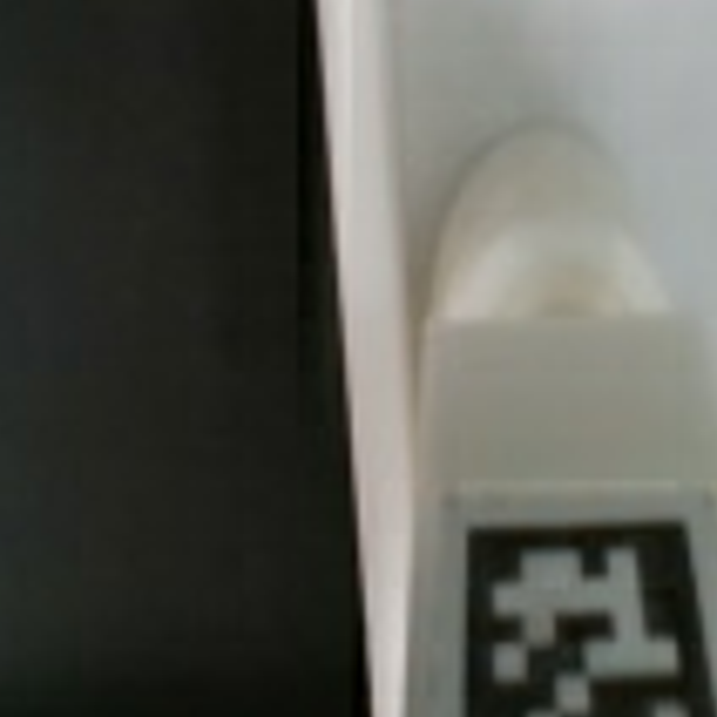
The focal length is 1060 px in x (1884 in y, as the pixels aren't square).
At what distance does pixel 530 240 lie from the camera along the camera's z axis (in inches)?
4.42

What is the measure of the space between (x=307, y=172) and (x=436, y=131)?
0.061 ft

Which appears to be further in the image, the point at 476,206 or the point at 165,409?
the point at 165,409

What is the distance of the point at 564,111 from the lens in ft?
0.485

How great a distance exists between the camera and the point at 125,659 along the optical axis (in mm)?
170

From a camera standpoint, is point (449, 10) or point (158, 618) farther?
point (158, 618)

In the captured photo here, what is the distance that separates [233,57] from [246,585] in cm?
4.5

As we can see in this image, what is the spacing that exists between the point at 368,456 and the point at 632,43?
0.053m

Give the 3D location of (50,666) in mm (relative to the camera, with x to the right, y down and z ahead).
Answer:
(-46, 26, 171)

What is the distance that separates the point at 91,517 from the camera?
16.6 centimetres

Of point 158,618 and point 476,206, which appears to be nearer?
point 476,206

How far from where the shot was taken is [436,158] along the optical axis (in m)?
0.151

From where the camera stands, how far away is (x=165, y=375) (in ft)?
0.529

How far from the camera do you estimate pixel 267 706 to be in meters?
0.170

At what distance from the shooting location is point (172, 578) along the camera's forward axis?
167mm

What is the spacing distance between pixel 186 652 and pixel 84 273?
0.036m

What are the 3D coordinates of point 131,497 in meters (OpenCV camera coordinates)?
(-0.033, 0.012, 0.165)

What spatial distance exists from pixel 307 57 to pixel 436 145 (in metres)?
0.019

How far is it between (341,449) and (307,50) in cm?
3.4

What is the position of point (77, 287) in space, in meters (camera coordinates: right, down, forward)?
(-0.039, -0.006, 0.160)

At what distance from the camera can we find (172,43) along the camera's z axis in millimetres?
152
